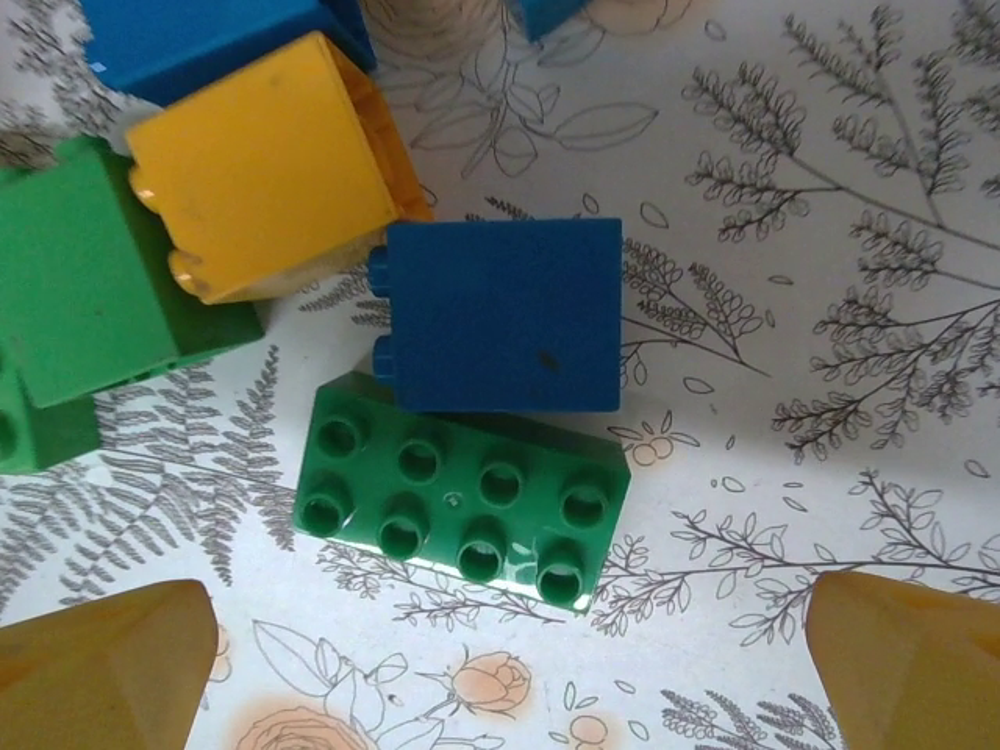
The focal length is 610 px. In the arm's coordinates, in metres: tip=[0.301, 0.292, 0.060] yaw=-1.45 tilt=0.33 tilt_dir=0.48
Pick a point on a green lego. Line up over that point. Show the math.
Green lego: pixel (461, 508)
Spot straight below the gripper: (526, 539)
Offset right in the image ≈ -0.012 m
Offset up in the image ≈ 0.007 m
Image right, in the arm's axes = (cos(yaw), sin(yaw)) = (cos(-1.45), sin(-1.45)) = (0.121, -0.993)
Image up, in the arm's axes = (-sin(yaw), cos(yaw)) = (0.993, 0.121)
Move = offset right × image right + offset up × image up = -0.012 × (0.121, -0.993) + 0.007 × (0.993, 0.121) = (0.005, 0.013) m
New position = tip + move = (0.301, 0.292) + (0.005, 0.013) = (0.306, 0.305) m
Distance to move = √(0.005² + 0.013²) = 0.014 m
Lined up before moving (within 0.02 m)? 0.014 < 0.02, so yes
